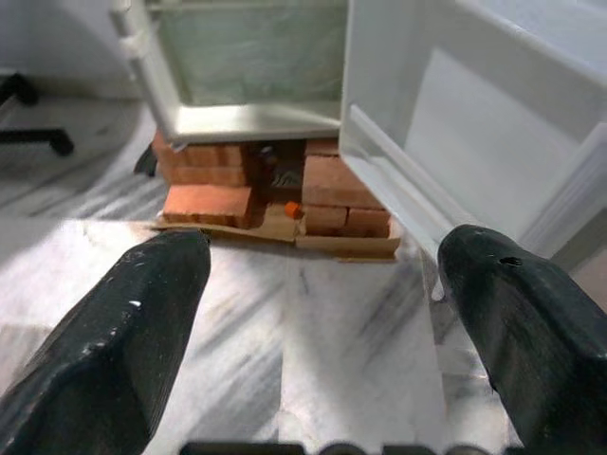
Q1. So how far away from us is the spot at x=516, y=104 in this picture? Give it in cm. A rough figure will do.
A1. About 38 centimetres.

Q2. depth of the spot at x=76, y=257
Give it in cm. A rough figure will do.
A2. It's about 92 centimetres away.

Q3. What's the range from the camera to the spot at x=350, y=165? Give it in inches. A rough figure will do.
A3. Estimated at 26 inches.

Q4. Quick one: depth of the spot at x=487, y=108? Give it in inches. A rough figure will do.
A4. Close to 17 inches.

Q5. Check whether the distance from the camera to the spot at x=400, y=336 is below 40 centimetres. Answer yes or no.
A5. no

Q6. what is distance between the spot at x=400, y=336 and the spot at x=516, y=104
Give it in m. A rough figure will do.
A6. roughly 0.54 metres

